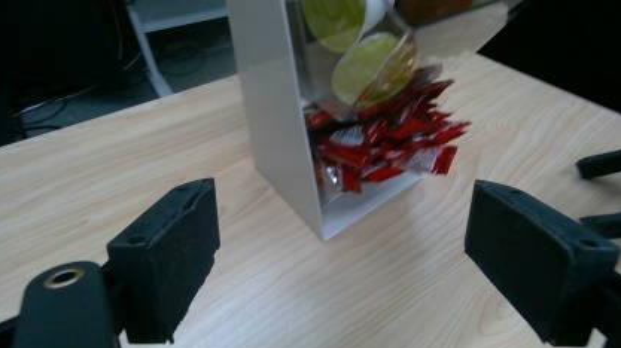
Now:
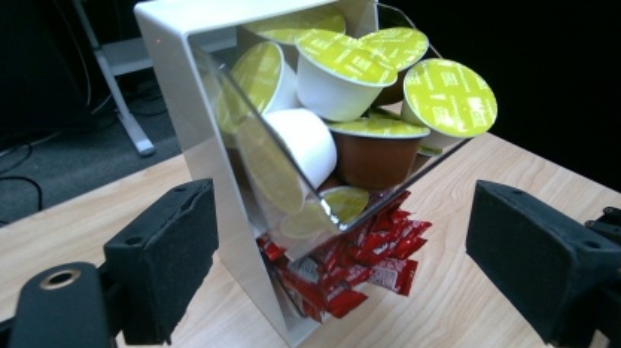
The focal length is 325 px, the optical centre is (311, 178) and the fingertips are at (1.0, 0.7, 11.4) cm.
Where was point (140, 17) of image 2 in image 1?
out of view
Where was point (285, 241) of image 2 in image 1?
[334, 104]
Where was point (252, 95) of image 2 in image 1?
out of view
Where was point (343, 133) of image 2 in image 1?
out of view
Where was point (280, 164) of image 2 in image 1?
out of view
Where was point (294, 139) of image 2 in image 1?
out of view
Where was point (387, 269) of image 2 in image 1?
[426, 154]
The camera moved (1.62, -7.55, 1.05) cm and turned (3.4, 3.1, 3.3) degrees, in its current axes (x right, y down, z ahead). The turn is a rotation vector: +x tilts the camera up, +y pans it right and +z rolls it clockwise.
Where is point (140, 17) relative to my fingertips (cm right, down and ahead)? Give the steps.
Same point in image 1: out of view, so can't triangulate
Depth by eye ≈ 18.1 cm
Right of the camera ≈ -9.6 cm
Down from the camera ≈ -9.1 cm
From the fingertips = (right, down, depth) − fingertips = (-9.6, -9.1, 18.1) − (1.0, 0.7, 11.4) = (-10.6, -9.8, 6.7) cm
Between the fingers? no
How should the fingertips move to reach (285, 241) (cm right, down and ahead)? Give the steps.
Same point in image 1: (334, 104)
Lens distortion: small
Corrected for the turn = (334, 104) rotated by (-3.4, -3.1, -3.3) degrees = (313, 123)
Parallax in y = 123 − 241 = -118 px
Pixels from centre = 123 − 178 = -55 px
Depth = (focal length × move down − pixels from centre × move ahead) / parallax = (325 × (-7.55) − (-55) × 1.05) / (-118) = (-2453.75 − (-57.75)) / (-118) = -2396 / (-118) = 20.3 cm
Right of the camera = (x − centre x) × depth / focal length = (285 − 311) × 20.3 / 325 = -1.6 cm
Down from the camera = (y − centre y) × depth / focal length = (241 − 178) × 20.3 / 325 = 3.9 cm
From the fingertips = (right, down, depth) − fingertips = (-1.6, 3.9, 20.3) − (1.0, 0.7, 11.4) = (-2.6, 3.2, 8.9) cm
Between the fingers? no
